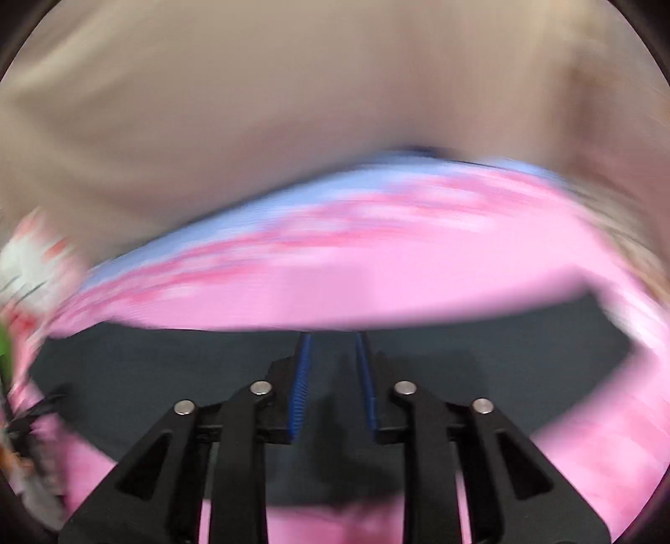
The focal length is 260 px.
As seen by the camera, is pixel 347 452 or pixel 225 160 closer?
pixel 347 452

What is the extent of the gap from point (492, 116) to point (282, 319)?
407mm

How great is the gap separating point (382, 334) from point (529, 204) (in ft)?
0.791

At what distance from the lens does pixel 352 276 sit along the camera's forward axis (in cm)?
22.8

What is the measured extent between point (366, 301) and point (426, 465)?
0.523 ft

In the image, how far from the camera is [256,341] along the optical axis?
0.648ft

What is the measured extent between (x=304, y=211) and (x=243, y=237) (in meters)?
0.092

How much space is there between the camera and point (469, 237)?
0.740ft

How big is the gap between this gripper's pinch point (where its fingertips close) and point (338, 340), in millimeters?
56

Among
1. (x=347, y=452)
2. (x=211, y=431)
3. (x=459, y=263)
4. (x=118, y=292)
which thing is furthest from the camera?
(x=118, y=292)

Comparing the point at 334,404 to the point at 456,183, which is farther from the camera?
the point at 456,183

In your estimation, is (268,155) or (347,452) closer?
(347,452)

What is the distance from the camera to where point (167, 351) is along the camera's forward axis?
0.677 ft

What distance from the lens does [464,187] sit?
28.6cm

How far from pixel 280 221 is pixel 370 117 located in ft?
0.682

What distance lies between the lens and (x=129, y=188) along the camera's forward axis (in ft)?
1.106

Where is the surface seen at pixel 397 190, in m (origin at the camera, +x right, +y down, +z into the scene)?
(0.082, -0.108, 0.314)

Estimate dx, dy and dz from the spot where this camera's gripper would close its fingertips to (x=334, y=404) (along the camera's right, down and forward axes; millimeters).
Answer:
(-1, 40, 6)

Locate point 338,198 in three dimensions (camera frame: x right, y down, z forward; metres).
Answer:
(0.006, -0.099, 0.333)

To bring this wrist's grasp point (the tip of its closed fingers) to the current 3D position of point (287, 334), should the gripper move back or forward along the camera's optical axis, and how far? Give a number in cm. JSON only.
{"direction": "forward", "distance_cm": 6.8}

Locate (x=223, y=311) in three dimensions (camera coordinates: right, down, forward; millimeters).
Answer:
(-111, 38, 238)

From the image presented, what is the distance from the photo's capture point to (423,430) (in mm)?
58

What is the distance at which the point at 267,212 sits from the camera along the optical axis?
0.366 meters

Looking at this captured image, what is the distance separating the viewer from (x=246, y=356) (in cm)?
18.7

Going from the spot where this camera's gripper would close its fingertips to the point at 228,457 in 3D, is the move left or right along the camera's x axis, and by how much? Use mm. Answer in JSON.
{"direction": "left", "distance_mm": 28}

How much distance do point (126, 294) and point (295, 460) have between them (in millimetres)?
398

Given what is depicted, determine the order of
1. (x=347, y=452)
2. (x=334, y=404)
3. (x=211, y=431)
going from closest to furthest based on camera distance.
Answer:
(x=211, y=431), (x=347, y=452), (x=334, y=404)
